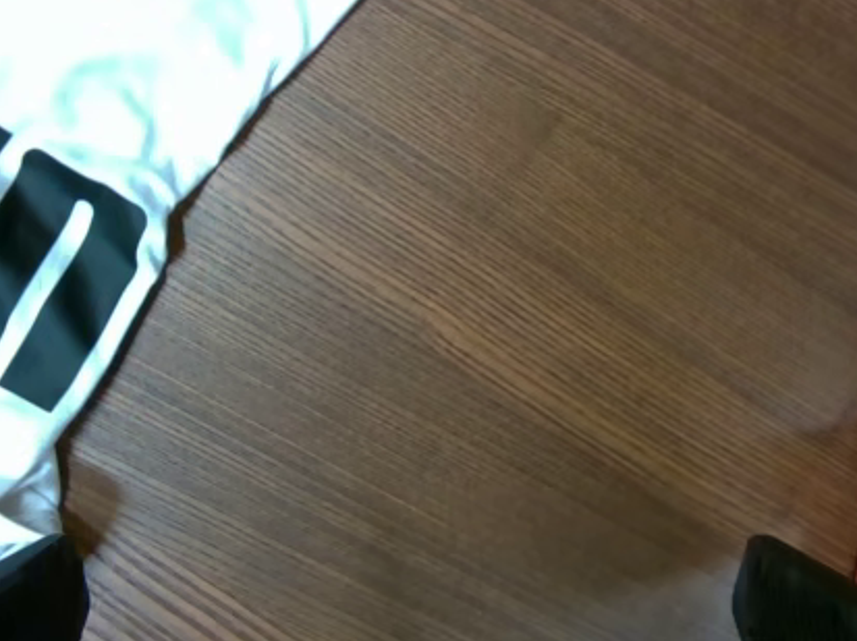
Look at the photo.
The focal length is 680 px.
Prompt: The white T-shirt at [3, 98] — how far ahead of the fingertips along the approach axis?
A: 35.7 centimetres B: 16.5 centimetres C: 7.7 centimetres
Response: B

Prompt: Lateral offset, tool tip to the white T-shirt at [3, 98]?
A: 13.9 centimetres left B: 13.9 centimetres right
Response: A

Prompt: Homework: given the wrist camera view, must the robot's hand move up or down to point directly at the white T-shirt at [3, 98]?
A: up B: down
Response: A

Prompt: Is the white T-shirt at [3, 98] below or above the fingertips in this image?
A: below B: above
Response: B

